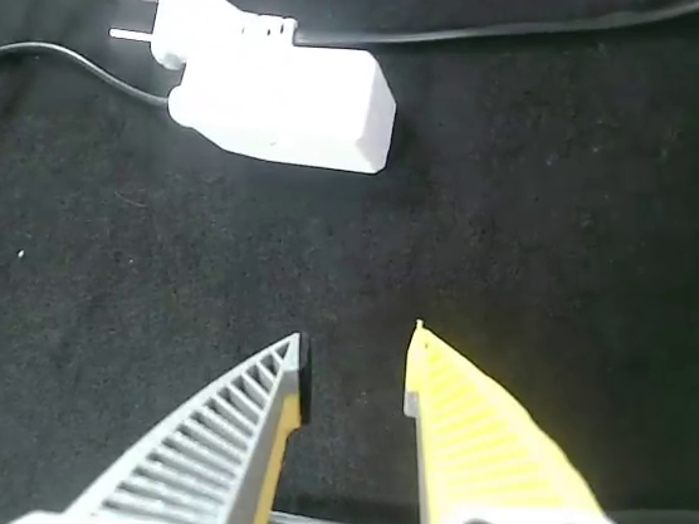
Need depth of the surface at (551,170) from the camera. Approx. 7.2 in.
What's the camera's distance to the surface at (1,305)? Approx. 9.6 in.
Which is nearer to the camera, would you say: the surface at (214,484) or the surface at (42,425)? The surface at (214,484).
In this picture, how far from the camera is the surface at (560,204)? Approx. 7.1 in.
